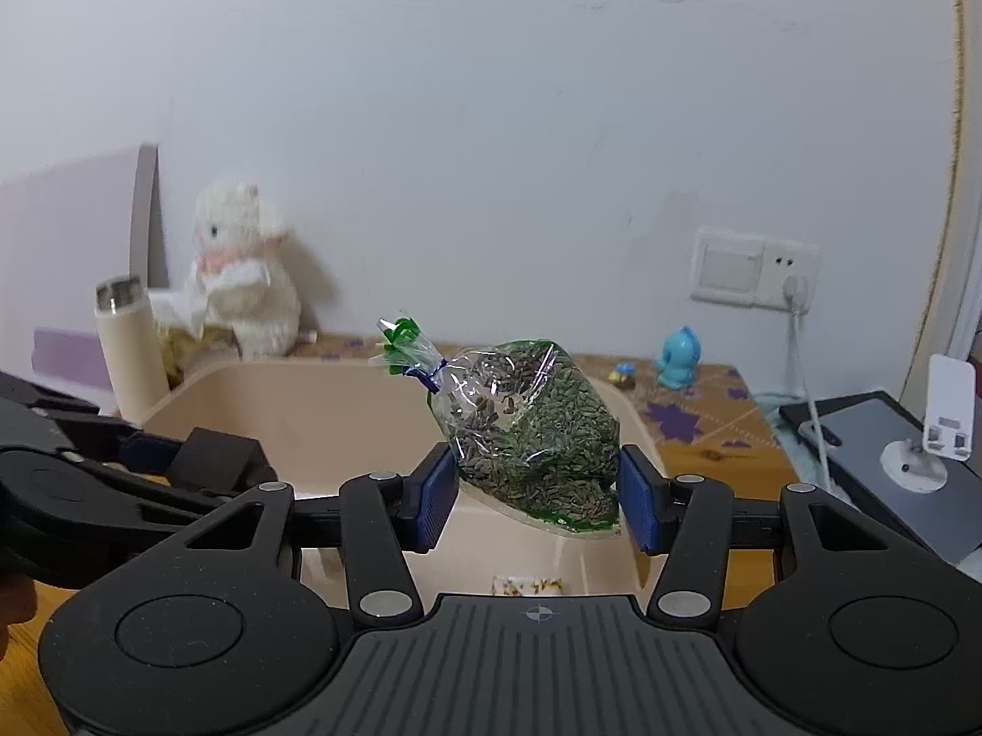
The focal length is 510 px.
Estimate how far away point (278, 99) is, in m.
0.55
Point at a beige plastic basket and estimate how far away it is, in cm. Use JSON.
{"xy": [329, 425], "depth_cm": 34.7}
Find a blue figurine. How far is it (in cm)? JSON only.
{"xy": [682, 348], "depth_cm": 56.7}
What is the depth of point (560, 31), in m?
0.51
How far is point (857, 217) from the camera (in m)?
0.57
